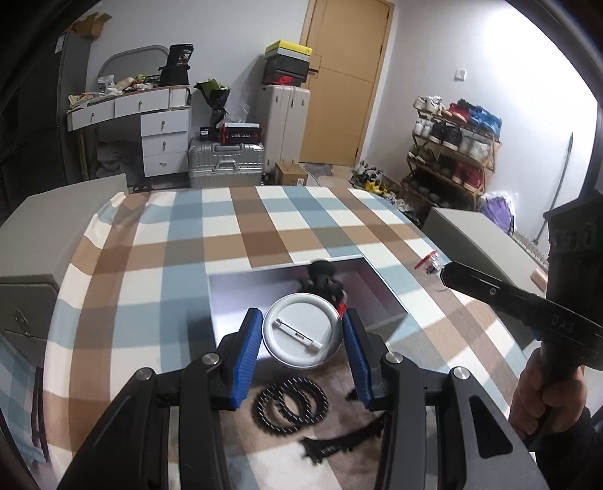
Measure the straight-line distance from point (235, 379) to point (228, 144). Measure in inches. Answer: 56.3in
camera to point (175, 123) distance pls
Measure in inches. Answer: 45.9in
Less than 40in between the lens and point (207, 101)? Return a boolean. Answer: False
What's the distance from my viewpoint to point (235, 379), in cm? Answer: 6.9cm
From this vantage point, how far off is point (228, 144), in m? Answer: 1.231m
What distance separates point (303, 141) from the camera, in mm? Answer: 2079mm
